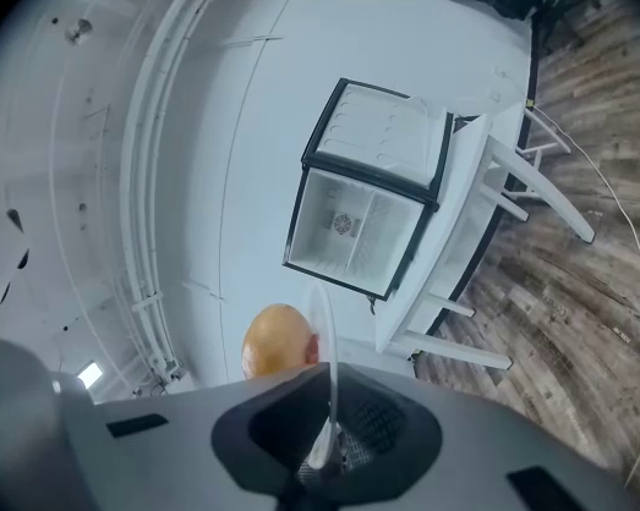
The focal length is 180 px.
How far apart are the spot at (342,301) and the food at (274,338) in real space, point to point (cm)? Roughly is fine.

136 cm

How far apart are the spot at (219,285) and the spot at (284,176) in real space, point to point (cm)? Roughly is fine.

126 cm

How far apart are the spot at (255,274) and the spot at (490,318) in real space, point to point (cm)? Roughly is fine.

183 cm

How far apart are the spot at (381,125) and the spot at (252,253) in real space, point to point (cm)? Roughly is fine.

138 cm

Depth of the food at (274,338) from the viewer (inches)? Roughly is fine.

5 in

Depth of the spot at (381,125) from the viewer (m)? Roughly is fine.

0.55 m

